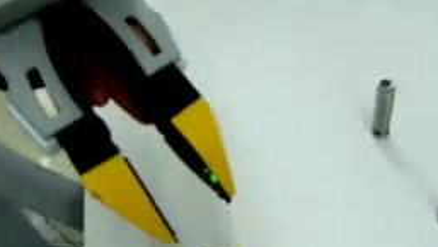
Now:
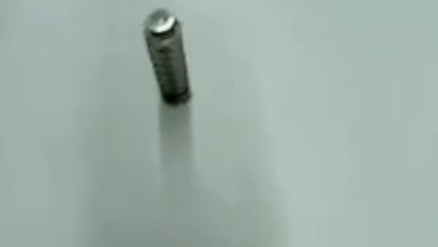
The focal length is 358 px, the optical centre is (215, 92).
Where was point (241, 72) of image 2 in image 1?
[407, 111]
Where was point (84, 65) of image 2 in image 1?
[312, 130]
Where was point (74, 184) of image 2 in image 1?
[342, 196]
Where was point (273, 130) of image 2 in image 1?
[437, 135]
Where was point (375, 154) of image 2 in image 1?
out of view
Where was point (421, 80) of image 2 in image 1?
out of view
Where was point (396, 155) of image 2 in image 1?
out of view
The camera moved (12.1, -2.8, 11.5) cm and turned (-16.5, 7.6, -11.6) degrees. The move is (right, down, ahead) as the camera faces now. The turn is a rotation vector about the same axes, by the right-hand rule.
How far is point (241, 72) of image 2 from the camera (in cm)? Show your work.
Match in image 1: (407, 111)
Lens distortion: too large to triangulate
Depth by eye ≈ 19.2 cm
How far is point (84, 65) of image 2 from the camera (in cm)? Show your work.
Match in image 1: (312, 130)
Lens distortion: too large to triangulate
Depth by eye ≈ 19.8 cm
